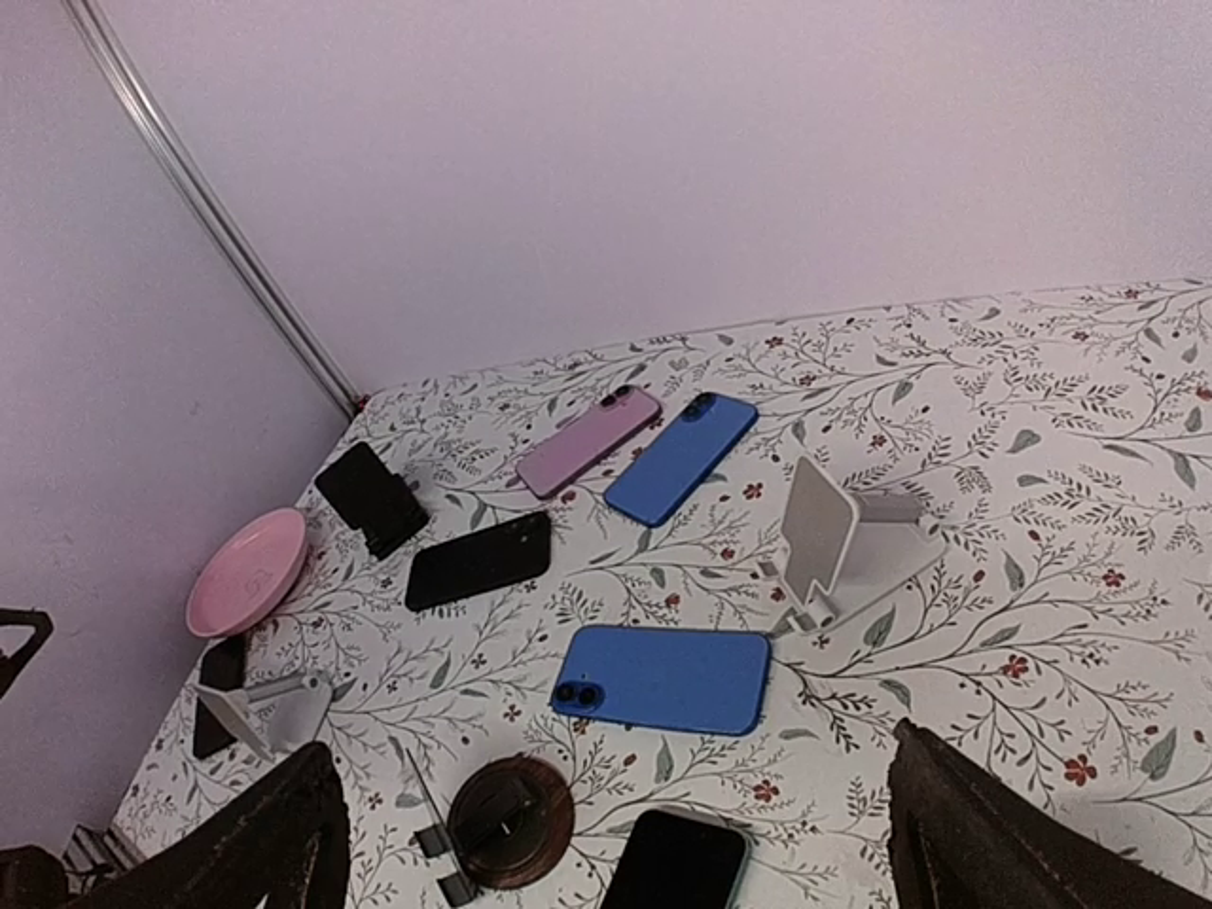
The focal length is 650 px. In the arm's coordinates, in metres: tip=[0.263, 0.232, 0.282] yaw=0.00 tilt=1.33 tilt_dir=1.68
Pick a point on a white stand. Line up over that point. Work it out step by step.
White stand: pixel (836, 521)
Where the gripper would land: below the image
Gap right in the image: about 0.054 m
Gap up in the image: about 0.200 m
Image right, in the arm's axes = (cos(yaw), sin(yaw)) = (cos(0.00), sin(0.00)) = (1.000, 0.000)
Image up, in the arm's axes = (-sin(yaw), cos(yaw)) = (0.000, 1.000)
Move = gap right * image right + gap up * image up = 0.054 * (1.000, 0.000) + 0.200 * (0.000, 1.000) = (0.054, 0.200) m
Goal = tip + move = (0.263, 0.232) + (0.054, 0.200) = (0.317, 0.432) m
Distance to move = sqrt(0.054^2 + 0.200^2) = 0.207 m
Already lined up (within 0.02 m)? 0.207 >= 0.02, so no
